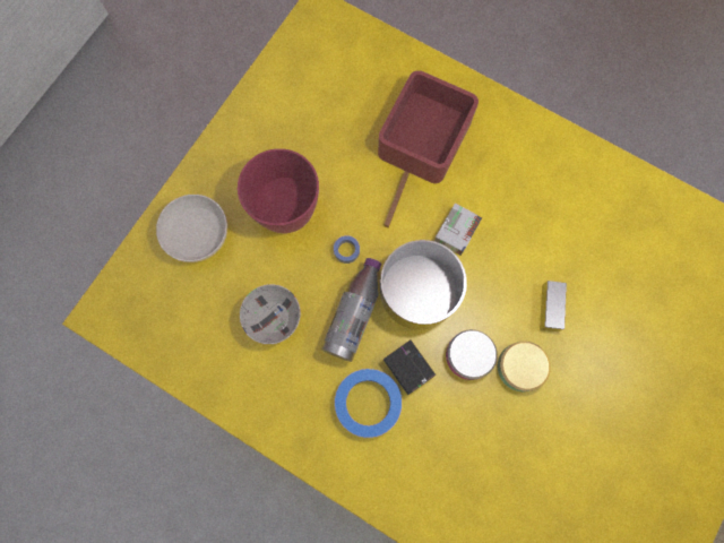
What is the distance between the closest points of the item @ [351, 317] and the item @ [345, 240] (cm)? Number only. 1.9
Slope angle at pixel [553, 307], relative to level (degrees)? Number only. 0
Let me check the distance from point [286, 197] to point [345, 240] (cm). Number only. 14.0
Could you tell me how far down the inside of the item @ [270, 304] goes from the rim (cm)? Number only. 3.9
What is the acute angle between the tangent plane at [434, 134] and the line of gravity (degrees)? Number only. 90
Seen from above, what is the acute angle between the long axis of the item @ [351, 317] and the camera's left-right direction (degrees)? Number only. 69
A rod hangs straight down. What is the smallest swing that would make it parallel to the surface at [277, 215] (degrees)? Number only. 90
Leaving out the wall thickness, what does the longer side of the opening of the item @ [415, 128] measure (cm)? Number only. 14.6
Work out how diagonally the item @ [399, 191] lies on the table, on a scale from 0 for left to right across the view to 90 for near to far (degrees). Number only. 70
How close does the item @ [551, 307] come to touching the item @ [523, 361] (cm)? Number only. 3.4
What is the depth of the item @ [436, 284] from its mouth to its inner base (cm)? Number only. 8.5
